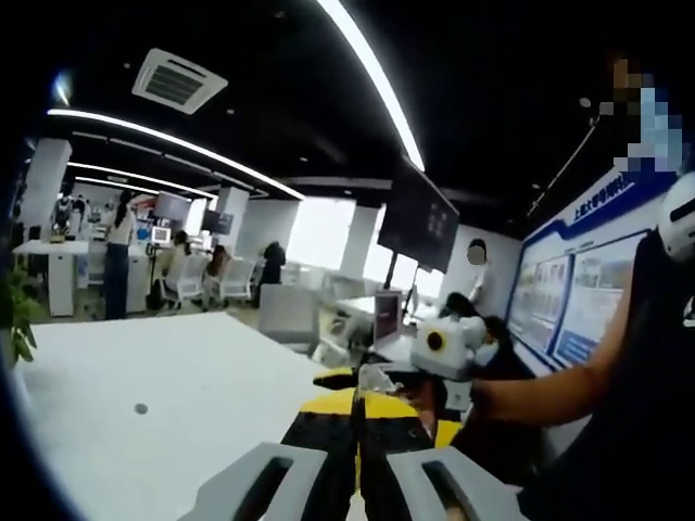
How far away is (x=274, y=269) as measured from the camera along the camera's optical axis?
3.628m

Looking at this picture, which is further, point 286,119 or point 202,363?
point 286,119

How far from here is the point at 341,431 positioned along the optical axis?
6.9cm

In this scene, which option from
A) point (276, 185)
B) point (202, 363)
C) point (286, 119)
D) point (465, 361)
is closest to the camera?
point (465, 361)

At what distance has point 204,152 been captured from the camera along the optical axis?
8.652ft

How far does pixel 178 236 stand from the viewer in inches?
78.60

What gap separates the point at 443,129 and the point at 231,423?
107.85 inches

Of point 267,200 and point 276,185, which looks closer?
point 276,185

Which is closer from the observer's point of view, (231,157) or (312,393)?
(312,393)

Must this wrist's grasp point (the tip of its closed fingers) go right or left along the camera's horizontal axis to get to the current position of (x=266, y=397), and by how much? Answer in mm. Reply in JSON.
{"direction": "left", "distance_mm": 267}

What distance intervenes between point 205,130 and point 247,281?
97.95 inches

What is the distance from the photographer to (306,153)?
3.262m

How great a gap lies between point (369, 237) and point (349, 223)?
577 millimetres

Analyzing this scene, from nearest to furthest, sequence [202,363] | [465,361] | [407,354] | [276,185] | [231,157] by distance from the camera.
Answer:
[465,361] → [202,363] → [407,354] → [231,157] → [276,185]

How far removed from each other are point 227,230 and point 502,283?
4717mm

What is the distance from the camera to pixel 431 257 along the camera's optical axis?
1.028 meters

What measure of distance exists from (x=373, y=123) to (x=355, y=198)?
8.622 feet

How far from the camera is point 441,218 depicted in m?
1.003

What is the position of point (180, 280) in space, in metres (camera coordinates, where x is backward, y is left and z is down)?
(-1.938, 1.925, -0.009)

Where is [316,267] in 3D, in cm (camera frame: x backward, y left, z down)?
(-497.4, 92.7, -30.1)

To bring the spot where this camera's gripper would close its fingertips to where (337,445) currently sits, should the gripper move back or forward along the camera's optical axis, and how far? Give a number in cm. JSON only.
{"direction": "back", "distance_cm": 6.4}

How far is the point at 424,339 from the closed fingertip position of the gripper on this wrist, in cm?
16.1

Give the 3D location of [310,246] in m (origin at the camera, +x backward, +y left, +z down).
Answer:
(-5.104, 1.109, -0.780)

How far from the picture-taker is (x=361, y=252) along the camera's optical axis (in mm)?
4755

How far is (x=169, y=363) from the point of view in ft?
1.688

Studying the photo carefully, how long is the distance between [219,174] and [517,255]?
643.4 centimetres

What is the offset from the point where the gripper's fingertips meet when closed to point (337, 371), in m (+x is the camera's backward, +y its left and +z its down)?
(-0.142, 0.024, 0.060)
